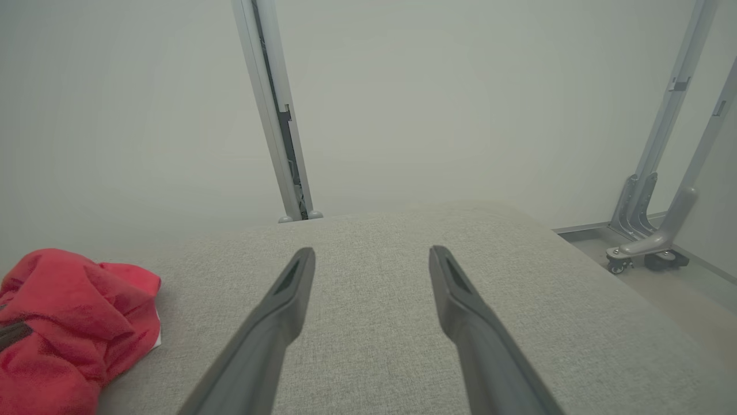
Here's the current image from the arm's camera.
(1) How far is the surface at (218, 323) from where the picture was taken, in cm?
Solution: It's roughly 25.2 cm from the lens.
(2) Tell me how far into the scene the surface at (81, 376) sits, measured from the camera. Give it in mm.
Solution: It's 170 mm away.
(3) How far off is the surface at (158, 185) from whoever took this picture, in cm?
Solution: About 65.2 cm from the camera.
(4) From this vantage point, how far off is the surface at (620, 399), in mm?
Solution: Maybe 174 mm.
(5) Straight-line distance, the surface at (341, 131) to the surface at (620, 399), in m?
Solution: About 0.634 m, straight-line.
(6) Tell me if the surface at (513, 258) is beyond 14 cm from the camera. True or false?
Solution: true
